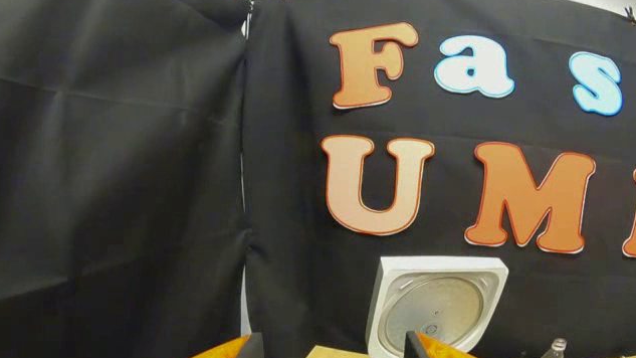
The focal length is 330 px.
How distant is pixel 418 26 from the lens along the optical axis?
893 mm

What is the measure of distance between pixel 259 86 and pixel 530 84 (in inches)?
34.10

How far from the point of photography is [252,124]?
1053 mm

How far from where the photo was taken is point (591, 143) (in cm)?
65.8

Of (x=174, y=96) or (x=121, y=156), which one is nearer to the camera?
(x=121, y=156)

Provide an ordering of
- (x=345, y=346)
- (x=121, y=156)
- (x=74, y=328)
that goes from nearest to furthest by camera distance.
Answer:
(x=74, y=328) < (x=121, y=156) < (x=345, y=346)

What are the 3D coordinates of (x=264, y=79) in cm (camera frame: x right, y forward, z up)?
(-18.5, 106.0, 39.2)

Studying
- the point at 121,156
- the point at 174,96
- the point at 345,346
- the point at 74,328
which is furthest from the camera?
the point at 345,346

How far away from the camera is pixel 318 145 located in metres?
1.01

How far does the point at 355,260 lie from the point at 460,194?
1.250 feet

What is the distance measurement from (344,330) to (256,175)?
651 mm

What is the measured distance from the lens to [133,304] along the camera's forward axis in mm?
581

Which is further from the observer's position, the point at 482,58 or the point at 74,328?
the point at 482,58

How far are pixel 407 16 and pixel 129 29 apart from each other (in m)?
0.82

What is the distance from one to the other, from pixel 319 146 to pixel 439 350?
92.4cm

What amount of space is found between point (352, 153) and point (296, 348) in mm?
800

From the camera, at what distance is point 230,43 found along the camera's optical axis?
1.01m

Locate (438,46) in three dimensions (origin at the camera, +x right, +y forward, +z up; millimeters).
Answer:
(362, 862, 467)

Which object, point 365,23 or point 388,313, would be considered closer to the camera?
point 388,313

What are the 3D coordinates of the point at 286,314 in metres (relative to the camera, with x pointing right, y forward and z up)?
(-0.111, 1.013, -0.526)

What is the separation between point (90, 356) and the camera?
44.5cm

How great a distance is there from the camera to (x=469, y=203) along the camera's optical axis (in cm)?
79.1

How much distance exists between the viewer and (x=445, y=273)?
467mm
